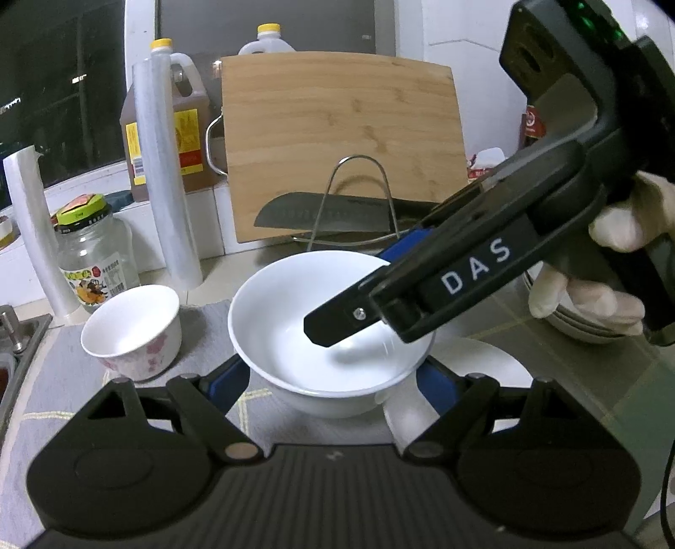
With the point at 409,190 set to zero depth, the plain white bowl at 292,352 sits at -0.24 metres.
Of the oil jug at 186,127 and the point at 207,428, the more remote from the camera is the oil jug at 186,127.
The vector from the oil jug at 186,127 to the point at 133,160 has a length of 0.09 metres.
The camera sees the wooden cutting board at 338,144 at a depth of 0.38 metres.
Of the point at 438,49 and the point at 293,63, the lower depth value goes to the point at 293,63.
